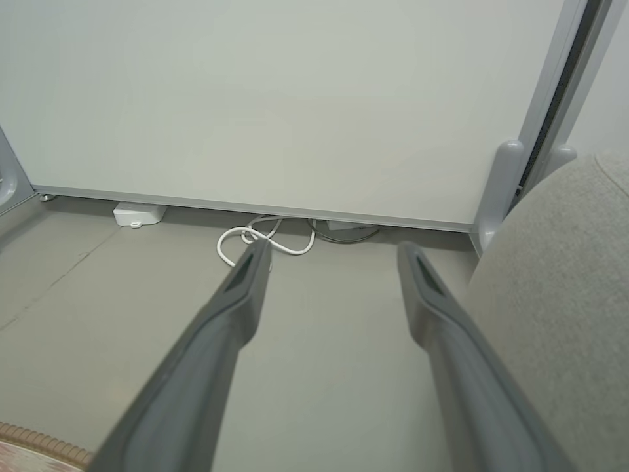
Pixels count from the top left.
Now find how far the point at 299,351 is from the grey woven seat @ 628,295. A rough figure will do.
About 0.40 metres
Could you estimate how far the pale wheeled partition panel @ 247,98 is from the camera? A rough figure will do.
About 0.52 metres
The grey woven seat @ 628,295: more than 0.11 metres from the lens or not? Reply YES or NO.
YES
is the point at 286,68 nearer to camera compared to the point at 529,387
Reply YES or NO.
NO
For this photo, is the point at 434,65 or the point at 183,160 closer to the camera?
The point at 434,65
For this image, determine the depth of the point at 214,157. A rough figure will do.
About 0.59 metres
how far the pale wheeled partition panel @ 247,98 from the point at 214,157
A rough figure will do.
About 0.13 metres
depth from camera for the point at 299,351
A rough figure will do.
About 0.47 metres
